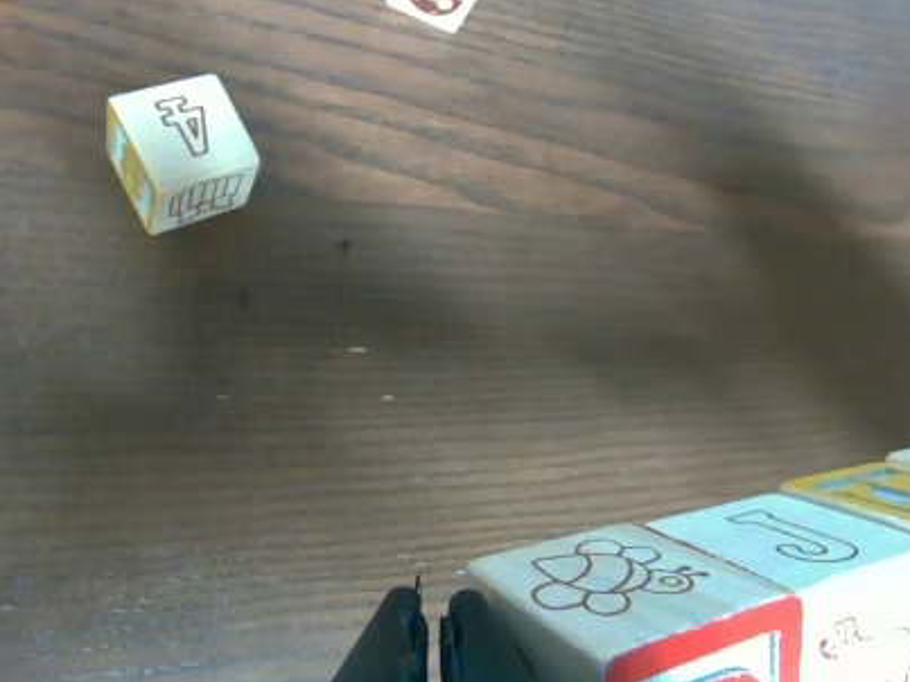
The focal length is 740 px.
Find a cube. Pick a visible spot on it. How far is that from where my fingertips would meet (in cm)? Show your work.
Where the fingertips would meet: pixel (430, 629), depth ≈ 9.5 cm
Cube: pixel (179, 143), depth ≈ 19.2 cm
Forward = object depth − fingertip depth = 19.2 − 9.5 = 9.7 cm
Right of the fingertips ≈ -6.7 cm
Down from the fingertips ≈ -9.3 cm
Distance = √(forward² + right² + down²) = √(9.7² + (-6.7)² + (-9.3)²) = 15.0 cm
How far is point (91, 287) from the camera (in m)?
0.202
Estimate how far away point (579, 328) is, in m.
0.267
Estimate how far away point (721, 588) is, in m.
0.085
